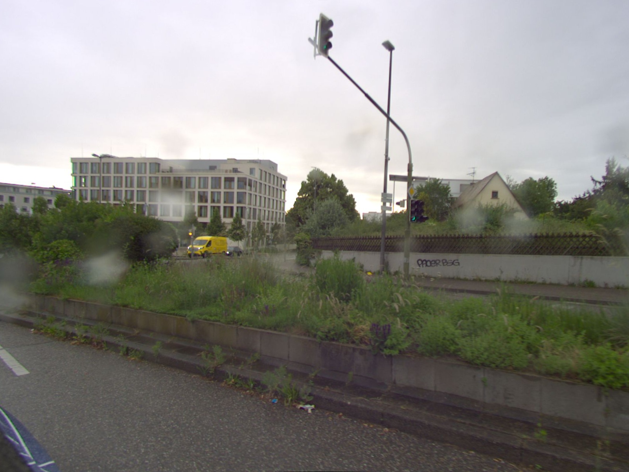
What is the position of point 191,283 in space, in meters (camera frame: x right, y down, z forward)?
(-2.11, 0.79, 6.78)

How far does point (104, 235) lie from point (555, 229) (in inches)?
600

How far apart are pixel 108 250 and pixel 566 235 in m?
13.6

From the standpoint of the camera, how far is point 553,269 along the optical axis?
12.8 m

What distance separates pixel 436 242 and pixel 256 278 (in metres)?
11.1

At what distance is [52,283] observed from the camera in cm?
765

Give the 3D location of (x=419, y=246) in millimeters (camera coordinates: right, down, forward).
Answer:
(4462, 420, 16478)

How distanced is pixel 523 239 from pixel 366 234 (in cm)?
880

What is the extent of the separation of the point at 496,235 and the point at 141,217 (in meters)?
12.2

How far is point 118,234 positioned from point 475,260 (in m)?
12.0

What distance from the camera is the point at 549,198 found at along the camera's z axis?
222ft

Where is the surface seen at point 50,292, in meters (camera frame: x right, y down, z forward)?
(-5.03, 1.05, 7.64)

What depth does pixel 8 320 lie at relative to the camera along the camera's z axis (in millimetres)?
7365

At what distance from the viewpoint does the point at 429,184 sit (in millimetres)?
66951

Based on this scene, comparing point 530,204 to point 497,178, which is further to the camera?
point 530,204

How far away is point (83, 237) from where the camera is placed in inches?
421

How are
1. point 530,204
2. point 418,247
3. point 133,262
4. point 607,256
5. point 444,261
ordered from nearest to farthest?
point 133,262 < point 607,256 < point 444,261 < point 418,247 < point 530,204

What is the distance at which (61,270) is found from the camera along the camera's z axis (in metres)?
8.58

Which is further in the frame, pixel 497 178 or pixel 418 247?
pixel 497 178

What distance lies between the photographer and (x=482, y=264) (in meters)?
14.5

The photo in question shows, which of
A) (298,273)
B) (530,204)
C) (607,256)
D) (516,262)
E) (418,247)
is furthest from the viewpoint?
(530,204)

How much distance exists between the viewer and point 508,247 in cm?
1390

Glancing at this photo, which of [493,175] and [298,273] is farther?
[493,175]
